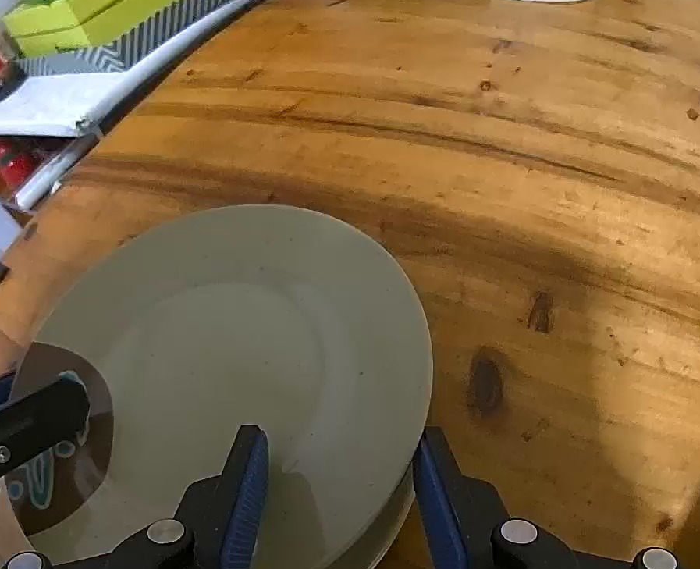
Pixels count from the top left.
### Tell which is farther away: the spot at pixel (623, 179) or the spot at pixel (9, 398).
spot at pixel (623, 179)

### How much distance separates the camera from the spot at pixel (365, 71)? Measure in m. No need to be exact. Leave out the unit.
0.31

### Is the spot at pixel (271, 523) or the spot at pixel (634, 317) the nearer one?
spot at pixel (271, 523)

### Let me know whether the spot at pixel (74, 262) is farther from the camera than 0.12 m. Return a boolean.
true

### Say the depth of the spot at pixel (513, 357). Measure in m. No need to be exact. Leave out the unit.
0.17

